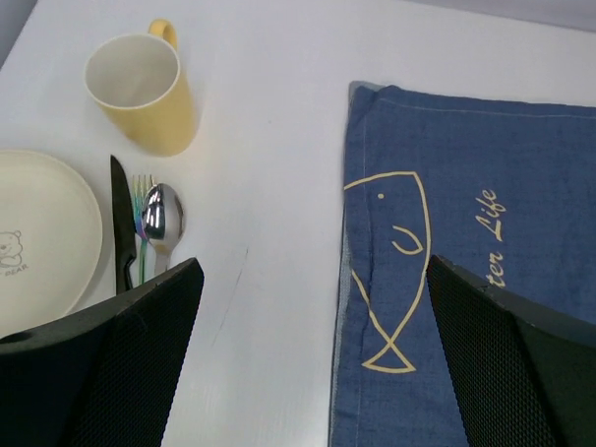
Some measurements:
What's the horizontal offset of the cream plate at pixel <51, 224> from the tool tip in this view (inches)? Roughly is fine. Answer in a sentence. The lateral shift required before the jaws line up with the cream plate at pixel <51, 224> is 10 in to the left.
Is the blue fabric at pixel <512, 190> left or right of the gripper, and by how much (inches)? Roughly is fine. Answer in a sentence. Compared with the fingertips, the blue fabric at pixel <512, 190> sits off to the side by 9 in to the right.
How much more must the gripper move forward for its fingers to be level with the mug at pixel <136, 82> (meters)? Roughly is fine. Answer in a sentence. Moving straight along its axis, the tool tip reaches the level of the mug at pixel <136, 82> after 0.26 m.
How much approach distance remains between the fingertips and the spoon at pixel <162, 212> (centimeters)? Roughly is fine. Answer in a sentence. Along the gripper's pointing direction, the spoon at pixel <162, 212> lies ahead of the fingertips by 16 cm.
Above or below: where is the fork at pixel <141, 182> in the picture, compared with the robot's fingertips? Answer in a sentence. The fork at pixel <141, 182> appears above the robot's fingertips in the picture.
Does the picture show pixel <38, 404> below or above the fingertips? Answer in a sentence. Pixel <38, 404> appears below the fingertips in the picture.
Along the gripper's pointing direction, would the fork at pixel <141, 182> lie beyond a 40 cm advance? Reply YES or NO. NO.
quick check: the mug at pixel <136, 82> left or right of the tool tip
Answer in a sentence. Relative to the end effector, the mug at pixel <136, 82> falls on the left.
